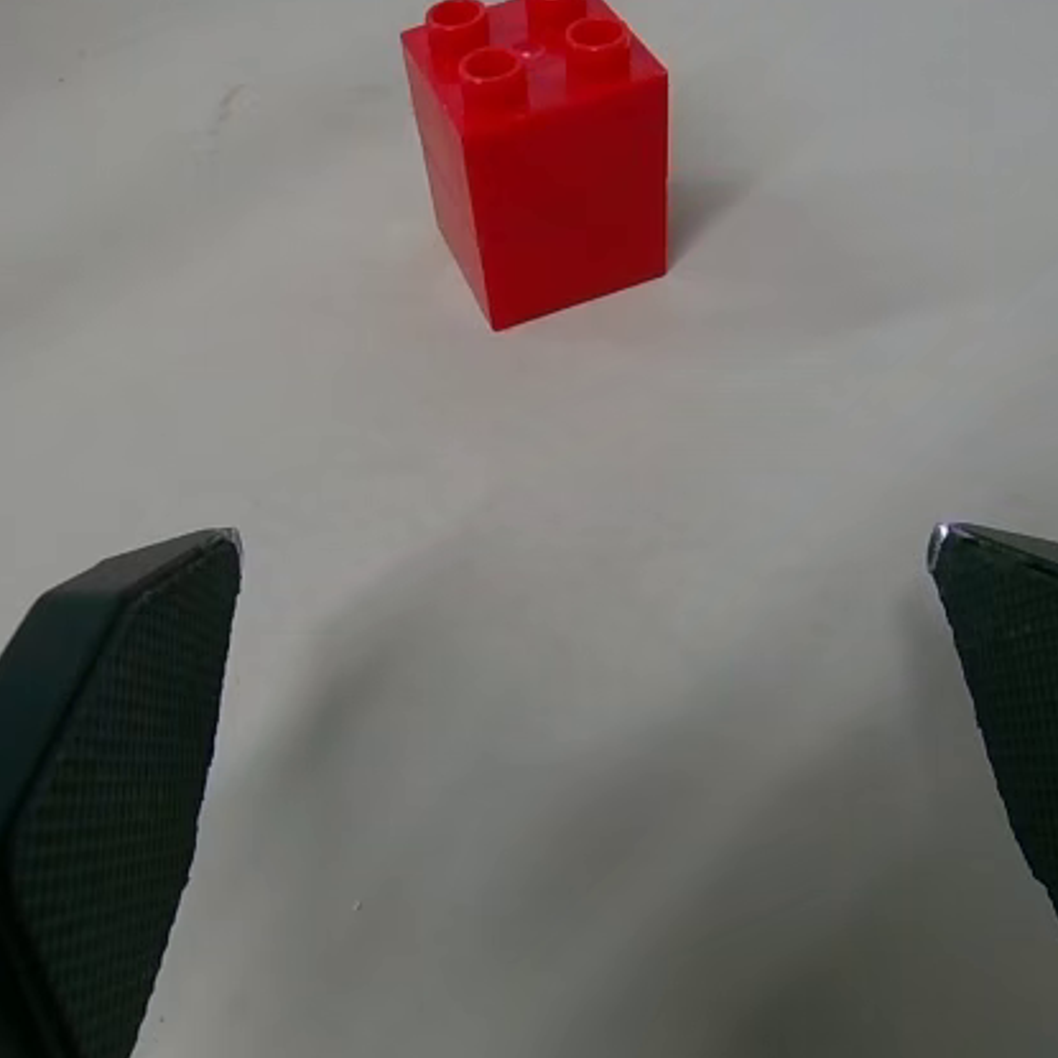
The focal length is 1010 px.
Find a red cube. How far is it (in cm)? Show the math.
Pixel: (536, 136)
Edges: (510, 1), (595, 298)
Span in the image = sqrt((595 - 510)**2 + (298 - 1)**2) = 309 px
True span ~ 4.6 cm
Distance from the camera = focal length * true span / span in the image = 1010 * 4.6 / 309 = 15.0 cm
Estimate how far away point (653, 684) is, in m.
0.117
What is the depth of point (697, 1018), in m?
0.093
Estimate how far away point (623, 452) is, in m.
0.139
